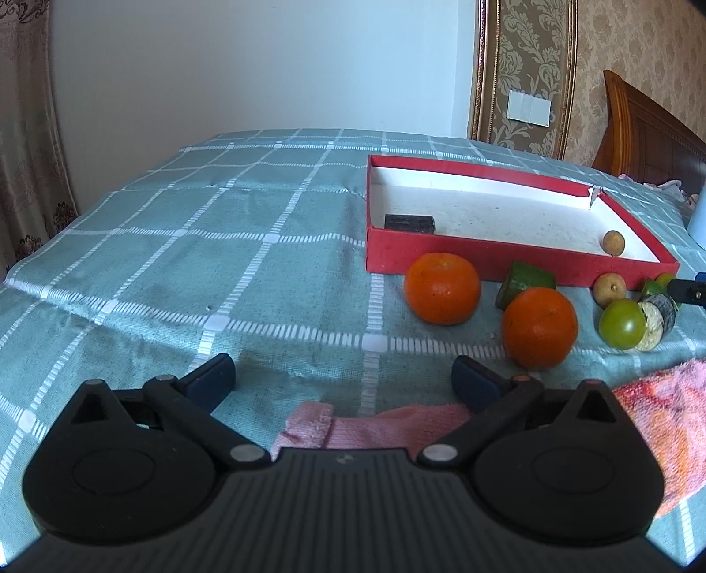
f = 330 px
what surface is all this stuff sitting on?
It's on a blue-green cloth with white checked lines, which looks like a bed cover.
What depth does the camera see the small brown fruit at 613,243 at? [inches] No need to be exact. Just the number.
10
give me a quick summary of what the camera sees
A black two-fingered gripper faces some fruit, cut vegetable pieces, pinkish cloths and a shallow open container, with a curtain and patterned wall behind.
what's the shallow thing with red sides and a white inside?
an open box or lid
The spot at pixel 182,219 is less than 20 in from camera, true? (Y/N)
Y
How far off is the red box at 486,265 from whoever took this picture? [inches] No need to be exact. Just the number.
8
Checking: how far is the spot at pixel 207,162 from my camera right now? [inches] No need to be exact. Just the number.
18
